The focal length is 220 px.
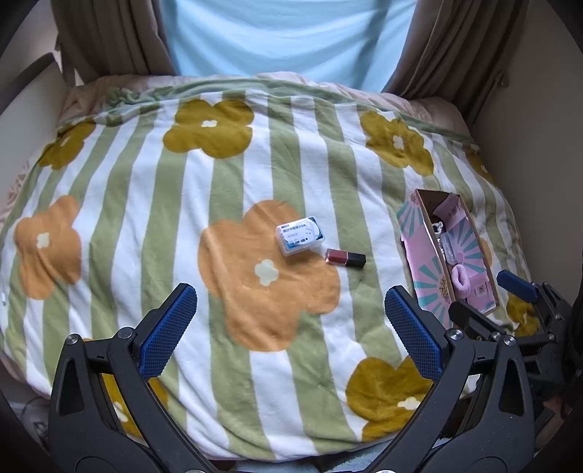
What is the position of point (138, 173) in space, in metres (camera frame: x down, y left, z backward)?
(-0.117, 0.364, -0.435)

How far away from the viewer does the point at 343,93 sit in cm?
70.1

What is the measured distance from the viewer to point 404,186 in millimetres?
540

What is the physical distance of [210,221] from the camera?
43.3 cm

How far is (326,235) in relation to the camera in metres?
0.473

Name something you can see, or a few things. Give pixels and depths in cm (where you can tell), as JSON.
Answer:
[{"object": "dark red lipstick tube", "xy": [344, 257], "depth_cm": 43.6}, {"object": "pink cardboard box", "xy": [426, 250], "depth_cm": 40.2}, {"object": "wall", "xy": [539, 127]}, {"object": "striped blanket", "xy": [153, 203], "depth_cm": 42.1}]

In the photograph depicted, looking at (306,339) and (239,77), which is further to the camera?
(239,77)

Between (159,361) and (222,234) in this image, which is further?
(222,234)

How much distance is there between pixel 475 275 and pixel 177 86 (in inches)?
42.32

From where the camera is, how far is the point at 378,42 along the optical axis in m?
0.764

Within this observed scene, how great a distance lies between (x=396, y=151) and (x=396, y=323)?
64.6 centimetres

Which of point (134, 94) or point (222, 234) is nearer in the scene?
point (222, 234)

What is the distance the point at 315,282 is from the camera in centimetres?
41.6

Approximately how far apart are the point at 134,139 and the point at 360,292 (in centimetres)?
71.2

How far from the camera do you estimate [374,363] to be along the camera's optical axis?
321 millimetres

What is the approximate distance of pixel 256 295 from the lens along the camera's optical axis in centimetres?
38.6

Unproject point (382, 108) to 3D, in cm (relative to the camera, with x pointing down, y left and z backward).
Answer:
(-41.3, -33.2, -69.3)

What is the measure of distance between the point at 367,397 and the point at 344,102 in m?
0.808
